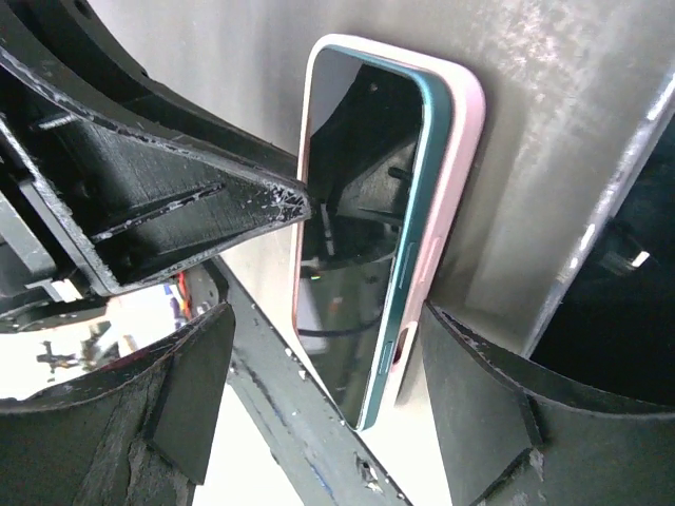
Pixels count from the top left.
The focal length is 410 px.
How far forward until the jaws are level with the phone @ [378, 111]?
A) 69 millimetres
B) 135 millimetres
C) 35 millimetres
C
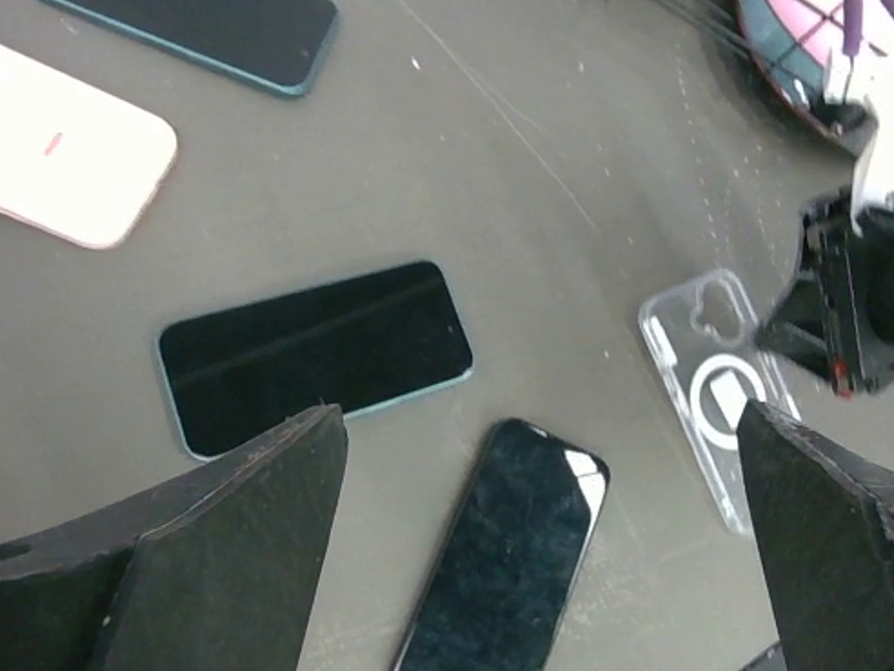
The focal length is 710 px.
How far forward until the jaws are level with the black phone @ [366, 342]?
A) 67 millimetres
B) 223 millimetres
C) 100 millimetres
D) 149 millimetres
D
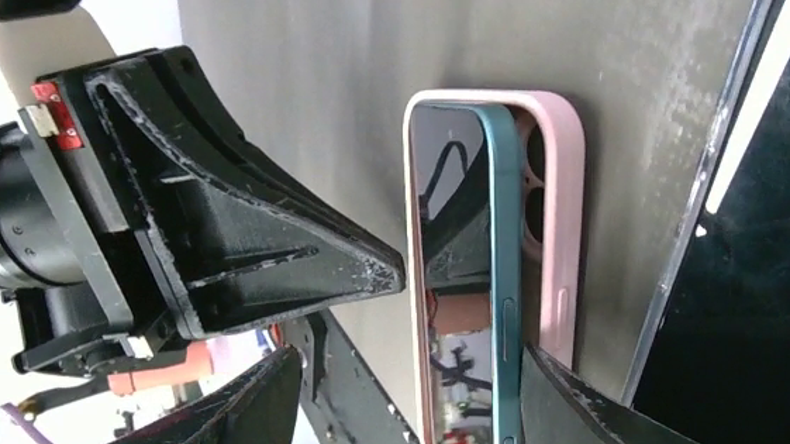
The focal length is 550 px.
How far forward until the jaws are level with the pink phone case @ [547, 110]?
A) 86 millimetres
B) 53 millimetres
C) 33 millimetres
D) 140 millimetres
C
